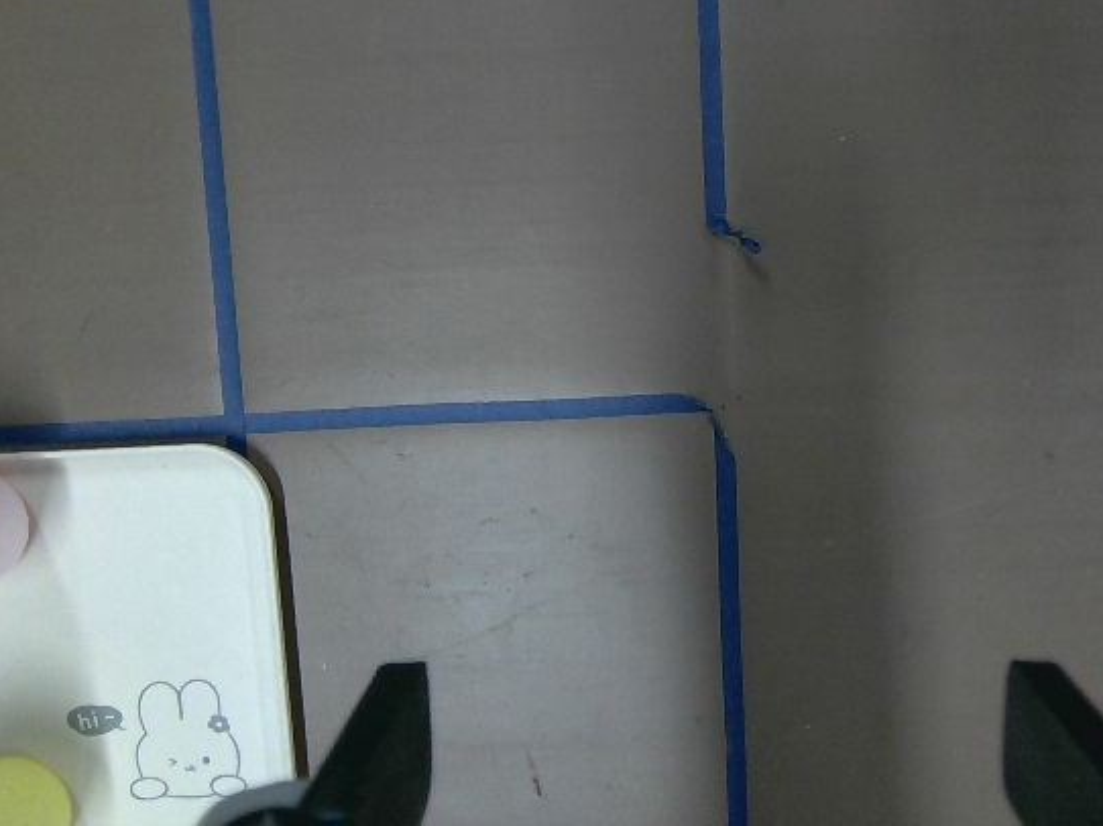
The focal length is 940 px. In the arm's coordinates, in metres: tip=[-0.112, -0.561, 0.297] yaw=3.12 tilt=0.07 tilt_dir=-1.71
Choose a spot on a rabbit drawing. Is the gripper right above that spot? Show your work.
Rabbit drawing: pixel (188, 753)
Where the gripper would land: (678, 430)
Offset right in the image: about -0.251 m
Offset up in the image: about -0.159 m
Image right, in the arm's axes = (cos(yaw), sin(yaw)) = (cos(3.12), sin(3.12)) = (-1.000, 0.022)
Image up, in the arm's axes = (-sin(yaw), cos(yaw)) = (-0.022, -1.000)
Move = offset right * image right + offset up * image up = -0.251 * (-1.000, 0.022) + (-0.159) * (-0.022, -1.000) = (0.254, 0.153) m
Goal = tip + move = (-0.112, -0.561) + (0.254, 0.153) = (0.142, -0.408) m
Length of the move = sqrt(0.254^2 + 0.153^2) = 0.297 m
Lined up (within 0.02 m)? 0.297 >= 0.02, so no
